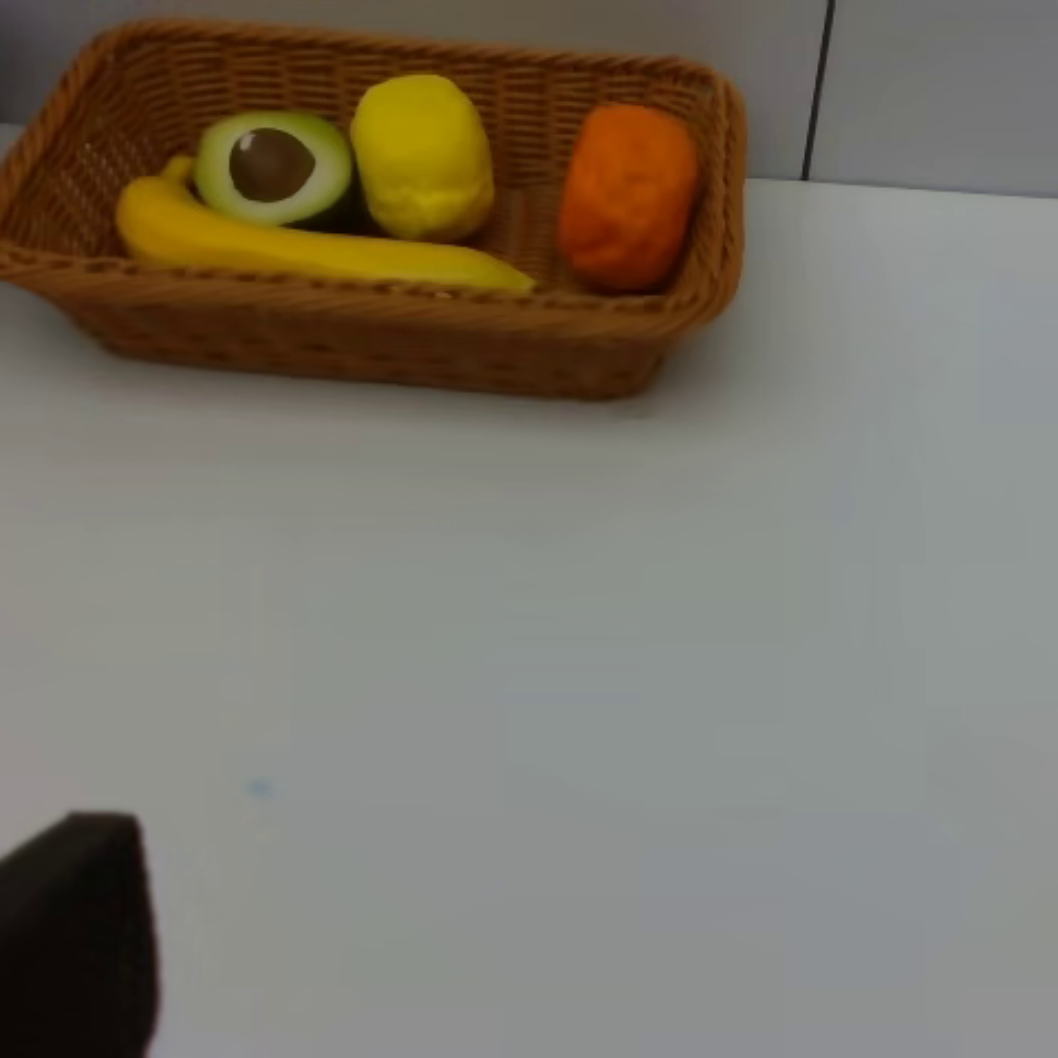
Input: open gripper how much for the lemon? Give it in inches.
Output: 2.1 in
Input: Give your best guess for how wide the halved avocado is. Give it in inches.
Output: 2.7 in
